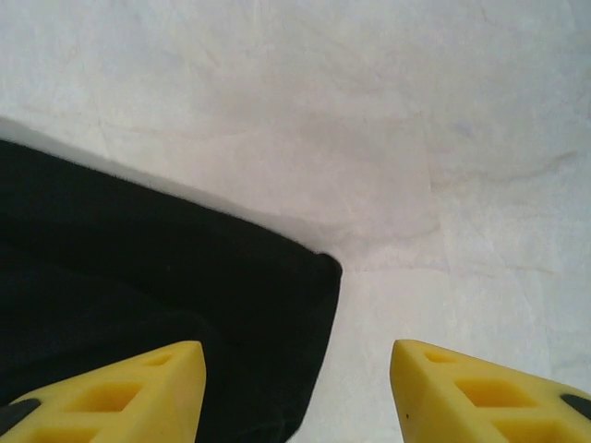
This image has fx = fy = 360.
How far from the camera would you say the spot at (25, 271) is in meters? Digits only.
0.141
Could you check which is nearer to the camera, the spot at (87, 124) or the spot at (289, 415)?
spot at (87, 124)
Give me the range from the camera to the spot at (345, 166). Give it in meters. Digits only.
0.178
